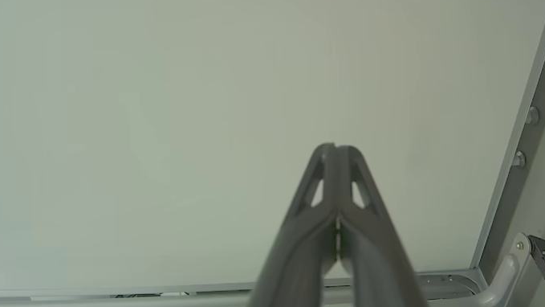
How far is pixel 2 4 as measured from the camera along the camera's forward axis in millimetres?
591

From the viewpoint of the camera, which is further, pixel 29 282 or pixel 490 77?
pixel 29 282

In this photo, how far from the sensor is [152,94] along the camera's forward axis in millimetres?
670

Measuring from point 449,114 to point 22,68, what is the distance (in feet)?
2.330

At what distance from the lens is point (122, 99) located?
67.5 cm

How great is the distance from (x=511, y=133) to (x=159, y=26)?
64.9 centimetres

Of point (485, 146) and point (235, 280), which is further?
point (235, 280)

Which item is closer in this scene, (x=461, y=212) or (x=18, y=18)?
(x=18, y=18)

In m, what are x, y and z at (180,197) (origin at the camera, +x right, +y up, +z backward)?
(-0.173, -0.083, -0.791)

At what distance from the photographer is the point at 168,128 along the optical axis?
27.82 inches

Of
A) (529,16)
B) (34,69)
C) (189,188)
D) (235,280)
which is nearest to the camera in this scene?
(529,16)

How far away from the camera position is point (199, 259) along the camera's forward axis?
0.892 meters

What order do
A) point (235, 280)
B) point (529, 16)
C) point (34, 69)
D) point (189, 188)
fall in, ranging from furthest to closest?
point (235, 280), point (189, 188), point (34, 69), point (529, 16)

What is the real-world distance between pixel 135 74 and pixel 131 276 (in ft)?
1.607

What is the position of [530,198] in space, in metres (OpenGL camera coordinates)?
(0.537, -0.097, -0.761)

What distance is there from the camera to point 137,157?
0.739 m

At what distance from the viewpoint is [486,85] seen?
640 mm

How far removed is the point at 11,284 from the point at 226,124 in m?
0.634

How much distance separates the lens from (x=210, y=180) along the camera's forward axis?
0.769 m

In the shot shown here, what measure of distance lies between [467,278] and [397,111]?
0.492 meters

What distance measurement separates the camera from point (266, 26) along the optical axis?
0.605 metres

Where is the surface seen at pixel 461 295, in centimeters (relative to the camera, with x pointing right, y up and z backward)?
(42.9, -32.4, -86.9)

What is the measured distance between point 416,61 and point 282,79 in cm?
22.7
